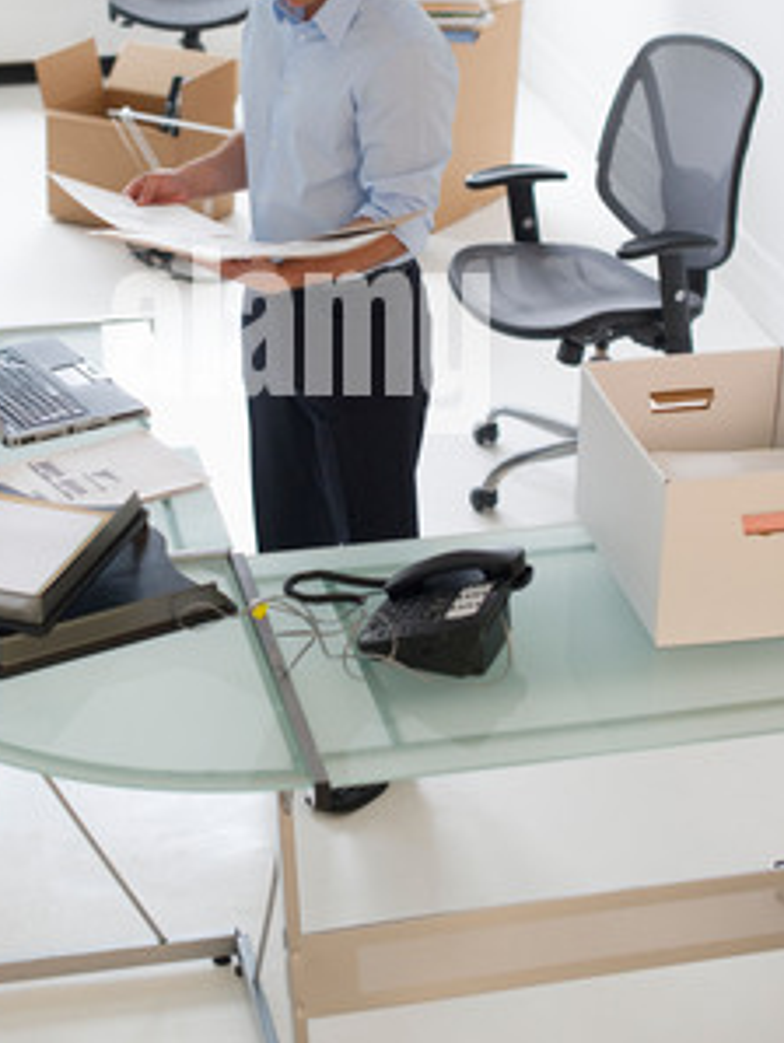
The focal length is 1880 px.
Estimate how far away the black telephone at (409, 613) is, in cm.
230.1
